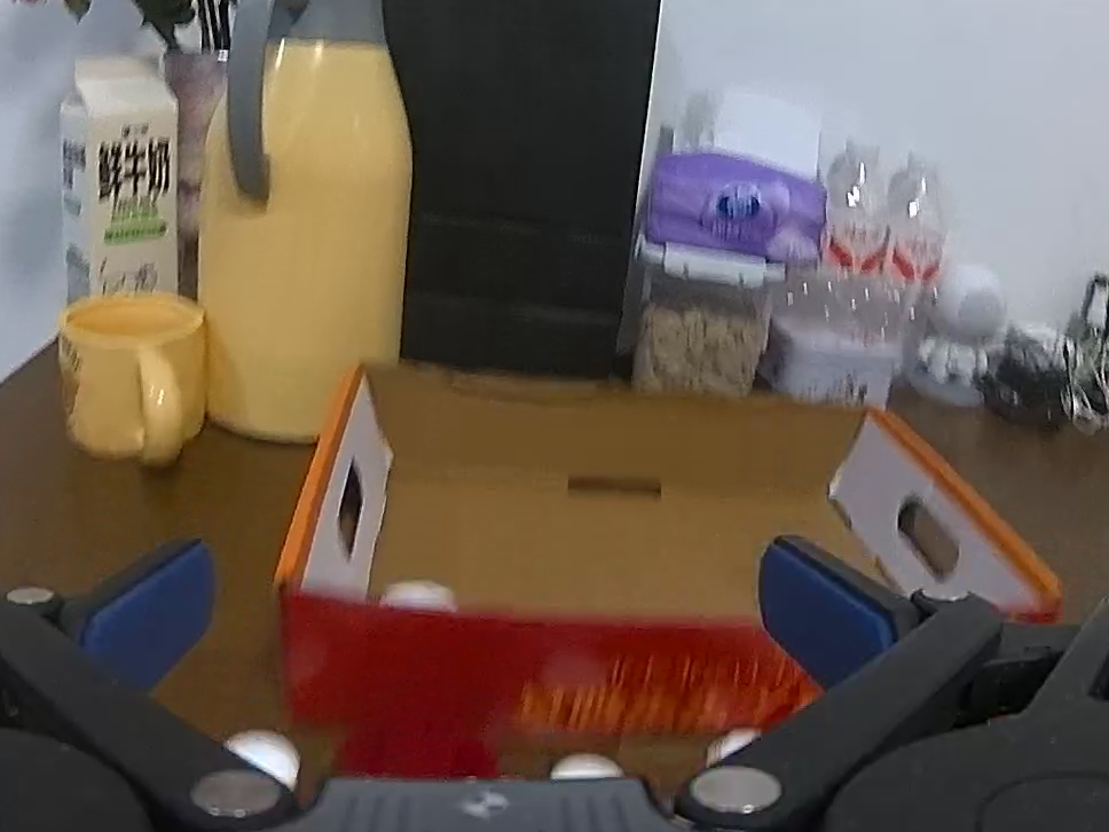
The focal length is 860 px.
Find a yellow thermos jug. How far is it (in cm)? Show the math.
Location: (313, 256)
Edges: (201, 187), (409, 201)
Size in pixels = √((409 - 201)² + (201 - 187)²) = 208 px
Real size ≈ 13.3 cm
Distance from the camera = focal length × real size / size in pixels = 860 × 13.3 / 208 = 55.0 cm
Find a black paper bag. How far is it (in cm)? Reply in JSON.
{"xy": [525, 164], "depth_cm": 64.1}
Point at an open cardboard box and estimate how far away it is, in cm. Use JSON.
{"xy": [611, 519], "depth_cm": 49.1}
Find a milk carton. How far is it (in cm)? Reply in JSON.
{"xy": [130, 193], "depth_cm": 57.9}
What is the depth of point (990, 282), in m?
0.724
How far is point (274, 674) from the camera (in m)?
0.334
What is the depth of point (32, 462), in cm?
46.9
